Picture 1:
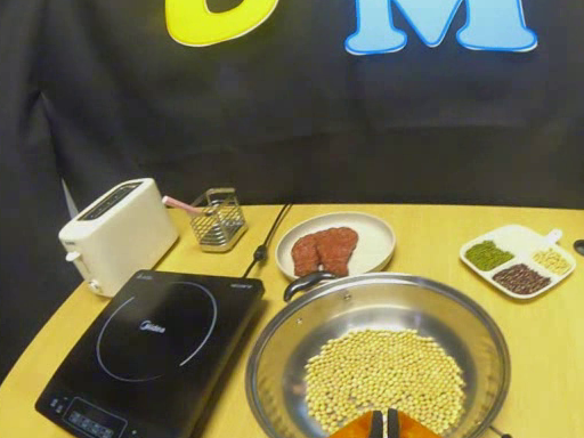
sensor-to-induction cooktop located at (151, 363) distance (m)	0.401
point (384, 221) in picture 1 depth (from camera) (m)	0.638
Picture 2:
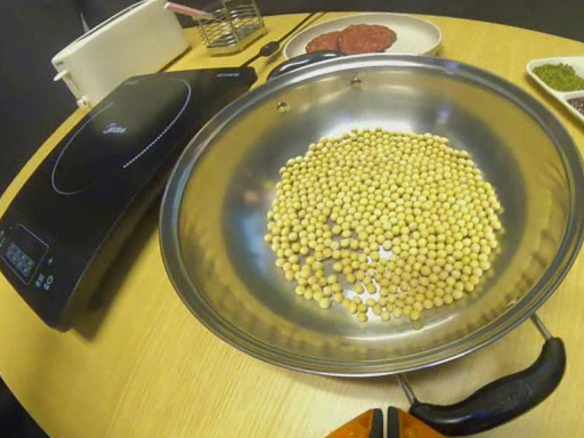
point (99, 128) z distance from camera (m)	0.406
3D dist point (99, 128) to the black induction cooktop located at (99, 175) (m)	0.118
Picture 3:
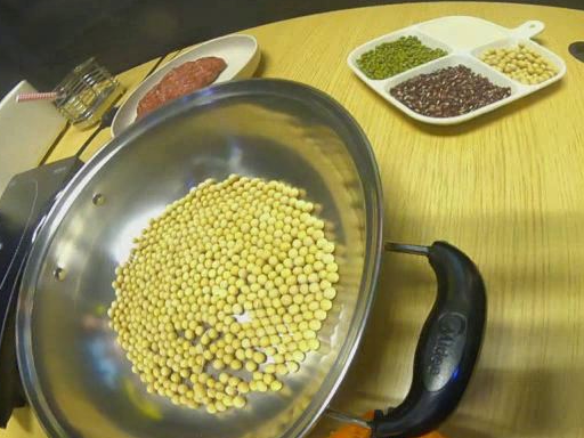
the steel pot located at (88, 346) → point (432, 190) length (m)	0.271
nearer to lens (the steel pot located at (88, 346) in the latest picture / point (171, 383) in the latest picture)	point (171, 383) in the latest picture
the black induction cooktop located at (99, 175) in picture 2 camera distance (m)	0.335
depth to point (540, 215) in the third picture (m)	0.168
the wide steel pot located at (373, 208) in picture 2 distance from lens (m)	0.248
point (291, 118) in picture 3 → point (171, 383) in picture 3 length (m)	0.195
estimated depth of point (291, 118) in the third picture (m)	0.218
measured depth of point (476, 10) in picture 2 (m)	0.462
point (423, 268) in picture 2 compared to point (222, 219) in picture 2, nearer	point (423, 268) in picture 2
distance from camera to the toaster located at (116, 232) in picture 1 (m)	0.625
